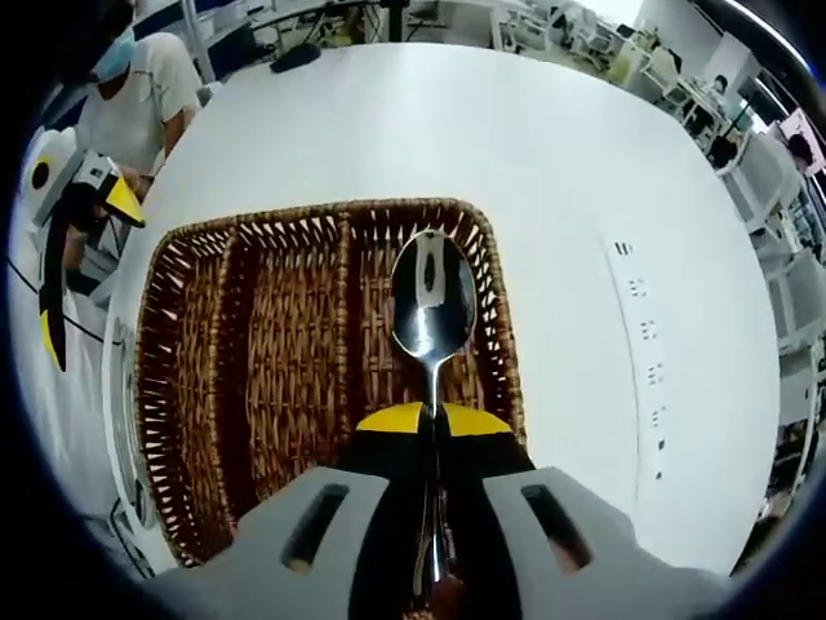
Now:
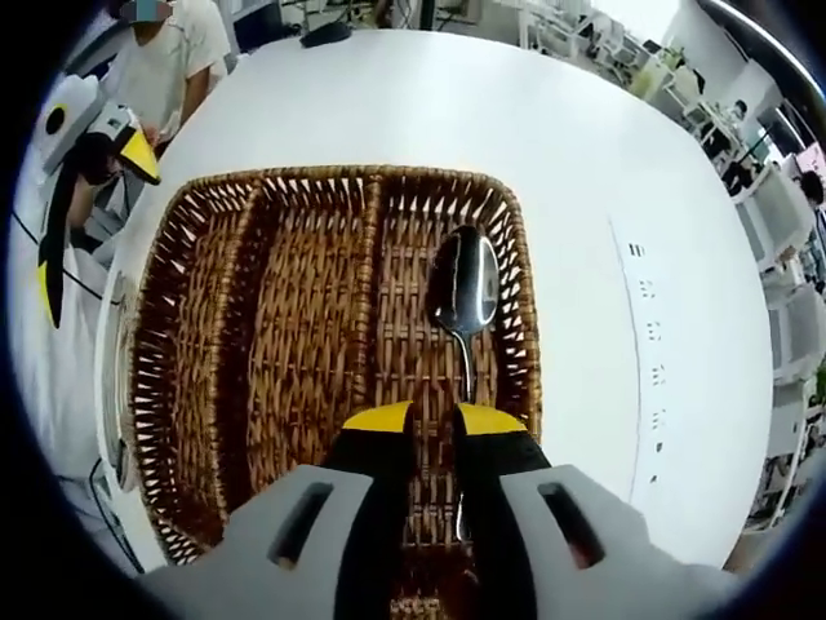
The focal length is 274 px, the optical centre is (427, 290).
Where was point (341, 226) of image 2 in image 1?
[319, 263]
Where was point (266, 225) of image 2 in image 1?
[247, 269]
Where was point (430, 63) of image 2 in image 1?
[398, 79]
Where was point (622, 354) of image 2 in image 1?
[615, 359]
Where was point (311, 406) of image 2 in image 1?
[308, 440]
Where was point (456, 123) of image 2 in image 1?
[427, 140]
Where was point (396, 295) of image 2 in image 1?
[378, 327]
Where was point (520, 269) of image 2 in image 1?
[495, 295]
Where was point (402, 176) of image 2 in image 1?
[370, 210]
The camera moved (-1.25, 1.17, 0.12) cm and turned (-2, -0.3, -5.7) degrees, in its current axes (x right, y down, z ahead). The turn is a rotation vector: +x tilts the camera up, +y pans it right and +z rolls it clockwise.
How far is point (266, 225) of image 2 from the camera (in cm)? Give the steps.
Match in image 1: (247, 269)
Lens distortion: too large to triangulate
Estimated depth ≈ 16.0 cm
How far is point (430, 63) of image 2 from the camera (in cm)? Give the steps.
Match in image 1: (398, 79)
Lens distortion: too large to triangulate
Estimated depth ≈ 29.3 cm
